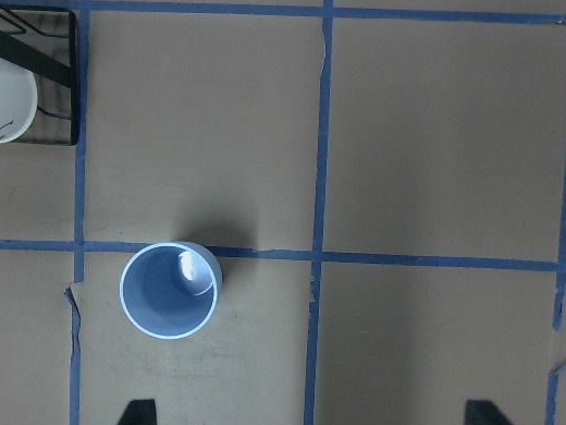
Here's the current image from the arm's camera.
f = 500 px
Operator: Looking at this photo, what's the depth of the spot at pixel (132, 389), in centimeters? Answer in JSON.
Robot: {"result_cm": 51.2}
Operator: From the camera, how far is the spot at pixel (206, 178), in centimeters? Answer in JSON.
Robot: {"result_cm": 50.8}
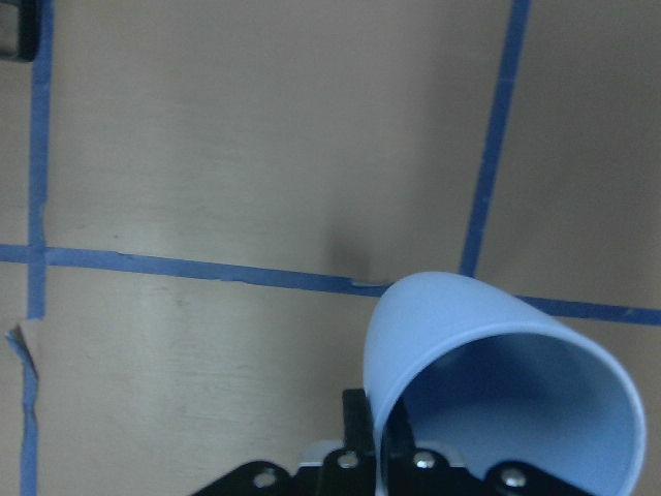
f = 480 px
Operator: Looking at this photo, what's the depth of the spot at pixel (2, 379), in centimeters? Answer in JSON.
Robot: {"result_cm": 29.6}
Operator: From the camera, how far is the spot at pixel (560, 249), in centimeters? Answer in JSON.
Robot: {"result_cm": 29.5}
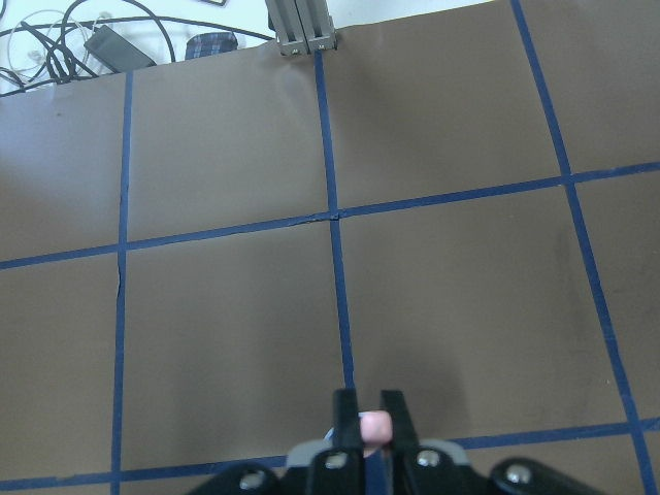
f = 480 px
Operator: Looking at this photo, what's the depth of the spot at pixel (423, 411), in centimeters? Answer in JSON.
Robot: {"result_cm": 44.6}
Operator: From the camera, how far is the spot at pixel (564, 276), in centimeters? Answer in JSON.
Robot: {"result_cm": 46.2}
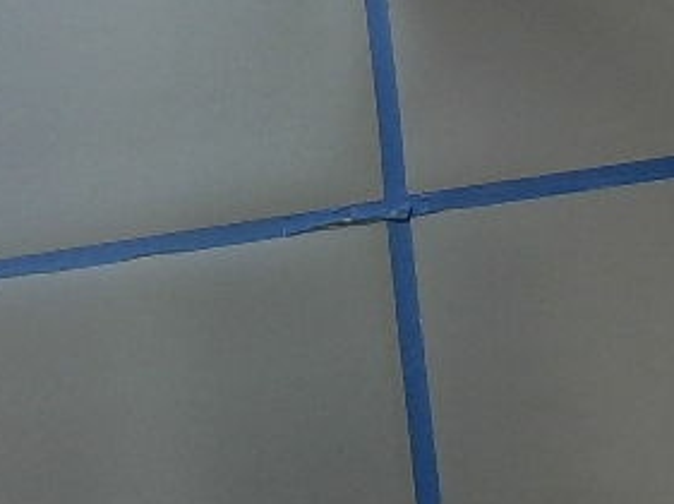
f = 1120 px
Operator: Looking at this photo, what's the depth of the spot at pixel (555, 454), in centimeters? Answer in JSON.
Robot: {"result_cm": 43.6}
Operator: From the camera, how far is the spot at pixel (387, 147), in centimeters? Answer in JSON.
Robot: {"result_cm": 49.5}
